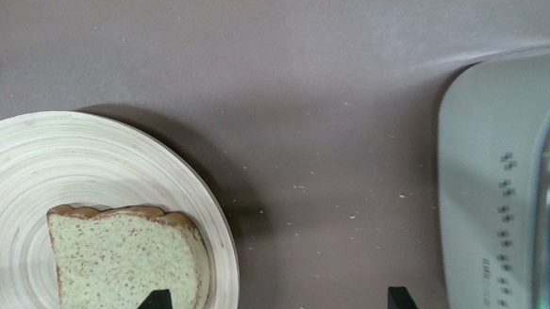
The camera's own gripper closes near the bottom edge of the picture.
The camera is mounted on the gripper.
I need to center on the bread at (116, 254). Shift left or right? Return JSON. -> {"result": "left"}
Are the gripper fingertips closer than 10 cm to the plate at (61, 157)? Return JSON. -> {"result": false}
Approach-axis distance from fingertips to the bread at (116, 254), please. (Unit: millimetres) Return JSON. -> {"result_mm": 165}
